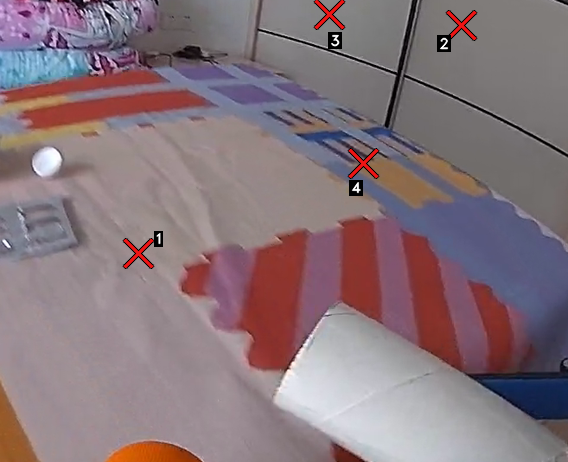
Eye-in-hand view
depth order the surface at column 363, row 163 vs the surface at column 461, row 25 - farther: surface at column 461, row 25
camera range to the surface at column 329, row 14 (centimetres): 217.1
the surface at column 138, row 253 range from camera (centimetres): 27.7
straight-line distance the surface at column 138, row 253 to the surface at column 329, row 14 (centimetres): 214.4
